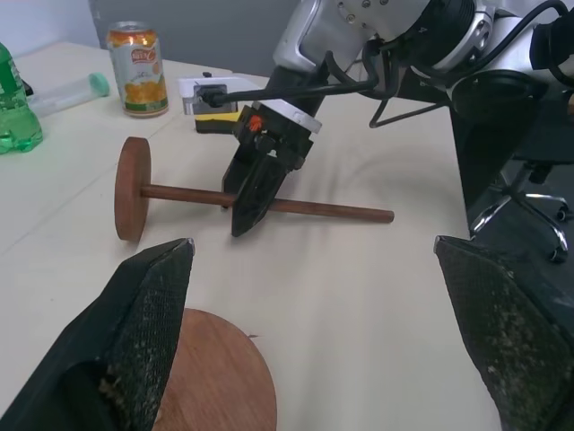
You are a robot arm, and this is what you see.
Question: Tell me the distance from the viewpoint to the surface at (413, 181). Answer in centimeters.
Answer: I'd say 40.8 centimeters.

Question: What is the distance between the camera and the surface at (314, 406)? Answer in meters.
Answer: Roughly 0.211 meters from the viewpoint.

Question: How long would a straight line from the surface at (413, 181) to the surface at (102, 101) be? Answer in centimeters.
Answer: About 45.8 centimeters apart.

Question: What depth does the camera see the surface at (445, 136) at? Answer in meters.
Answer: It's roughly 0.499 meters from the lens.

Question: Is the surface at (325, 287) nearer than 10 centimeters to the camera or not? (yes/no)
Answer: No

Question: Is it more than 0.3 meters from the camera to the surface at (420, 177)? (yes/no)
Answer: Yes

